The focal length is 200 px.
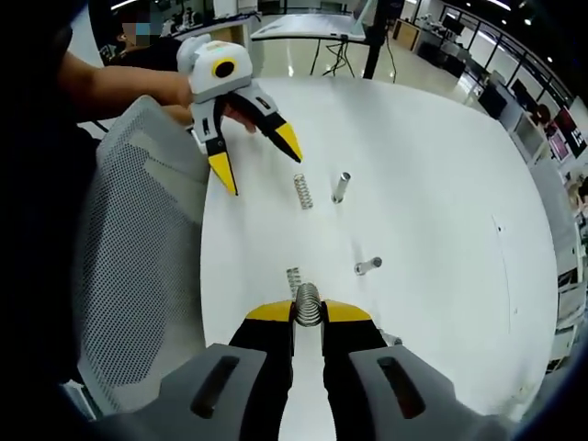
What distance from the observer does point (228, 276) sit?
23.1 cm

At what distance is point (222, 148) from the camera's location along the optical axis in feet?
0.61

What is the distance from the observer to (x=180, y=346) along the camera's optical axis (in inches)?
6.87

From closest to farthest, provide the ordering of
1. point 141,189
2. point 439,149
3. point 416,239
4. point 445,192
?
1. point 141,189
2. point 416,239
3. point 445,192
4. point 439,149

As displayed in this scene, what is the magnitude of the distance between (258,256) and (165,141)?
0.731 ft

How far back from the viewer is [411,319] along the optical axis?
20.6cm

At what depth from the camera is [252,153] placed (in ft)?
1.02

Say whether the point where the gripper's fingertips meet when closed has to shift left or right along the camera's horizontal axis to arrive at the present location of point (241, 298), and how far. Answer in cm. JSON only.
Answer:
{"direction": "left", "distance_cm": 7.9}

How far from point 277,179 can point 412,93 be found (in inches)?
20.35

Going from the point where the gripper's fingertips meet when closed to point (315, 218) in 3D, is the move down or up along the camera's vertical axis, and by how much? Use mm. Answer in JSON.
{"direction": "up", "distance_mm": 61}

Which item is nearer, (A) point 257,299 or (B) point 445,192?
(A) point 257,299

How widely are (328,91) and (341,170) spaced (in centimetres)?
25.2

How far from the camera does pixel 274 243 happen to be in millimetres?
249

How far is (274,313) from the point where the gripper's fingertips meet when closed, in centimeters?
3.9

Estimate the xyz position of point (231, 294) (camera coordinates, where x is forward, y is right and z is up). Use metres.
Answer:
(0.221, -0.089, -0.097)

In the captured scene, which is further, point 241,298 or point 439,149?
point 439,149

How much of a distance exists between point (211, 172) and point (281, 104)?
21.3cm

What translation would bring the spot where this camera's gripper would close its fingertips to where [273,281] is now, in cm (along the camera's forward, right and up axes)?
(10.3, -3.8, -1.7)

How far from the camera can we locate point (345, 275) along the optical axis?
9.17 inches

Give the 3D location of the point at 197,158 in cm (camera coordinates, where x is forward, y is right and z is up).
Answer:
(29.0, -17.9, 10.2)

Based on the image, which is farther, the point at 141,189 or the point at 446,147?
the point at 446,147

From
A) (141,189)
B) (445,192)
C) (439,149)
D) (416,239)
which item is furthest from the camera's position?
(439,149)

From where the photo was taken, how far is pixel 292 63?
69.36 inches

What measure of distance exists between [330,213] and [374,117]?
26.2 centimetres

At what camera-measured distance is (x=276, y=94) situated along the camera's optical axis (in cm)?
38.7

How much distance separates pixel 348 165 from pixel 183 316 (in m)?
0.34

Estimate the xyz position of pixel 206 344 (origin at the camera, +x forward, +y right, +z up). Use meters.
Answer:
(0.192, -0.124, -0.166)
